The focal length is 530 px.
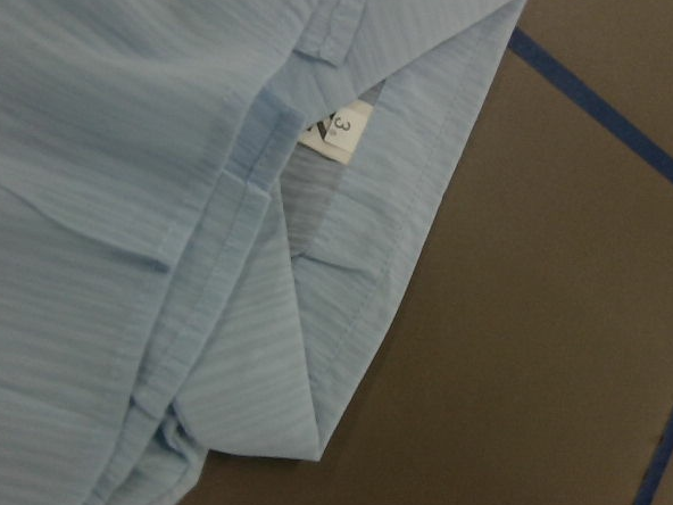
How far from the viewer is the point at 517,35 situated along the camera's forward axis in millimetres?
218

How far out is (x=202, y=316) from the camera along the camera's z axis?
17.1 centimetres

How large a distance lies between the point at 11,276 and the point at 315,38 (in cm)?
12.8

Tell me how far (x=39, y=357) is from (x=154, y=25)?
0.366 feet

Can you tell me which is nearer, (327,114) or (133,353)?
(133,353)

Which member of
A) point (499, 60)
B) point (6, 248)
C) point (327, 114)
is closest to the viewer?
point (6, 248)

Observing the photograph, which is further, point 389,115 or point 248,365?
point 389,115

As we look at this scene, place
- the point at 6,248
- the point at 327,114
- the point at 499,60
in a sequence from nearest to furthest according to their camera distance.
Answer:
the point at 6,248 → the point at 327,114 → the point at 499,60

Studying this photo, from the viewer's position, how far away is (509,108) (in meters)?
0.217

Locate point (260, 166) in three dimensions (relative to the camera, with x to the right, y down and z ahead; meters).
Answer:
(-0.026, -0.030, 0.183)

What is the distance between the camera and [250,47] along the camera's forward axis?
18.2cm

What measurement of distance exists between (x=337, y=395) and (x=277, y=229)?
0.206 feet

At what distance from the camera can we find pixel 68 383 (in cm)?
16.1

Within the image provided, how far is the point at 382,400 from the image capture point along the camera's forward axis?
199 mm

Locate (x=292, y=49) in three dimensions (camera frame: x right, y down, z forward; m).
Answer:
(-0.016, -0.072, 0.187)

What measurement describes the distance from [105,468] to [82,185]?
88mm

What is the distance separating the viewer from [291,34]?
18.6 centimetres

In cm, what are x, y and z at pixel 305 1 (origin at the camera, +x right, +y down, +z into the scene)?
(-1.1, -9.0, 18.8)

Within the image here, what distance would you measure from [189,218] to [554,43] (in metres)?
0.168

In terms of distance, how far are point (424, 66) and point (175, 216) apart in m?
0.110

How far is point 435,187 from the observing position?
0.670ft

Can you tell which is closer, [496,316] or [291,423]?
[291,423]

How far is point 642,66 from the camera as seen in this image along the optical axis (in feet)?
0.784
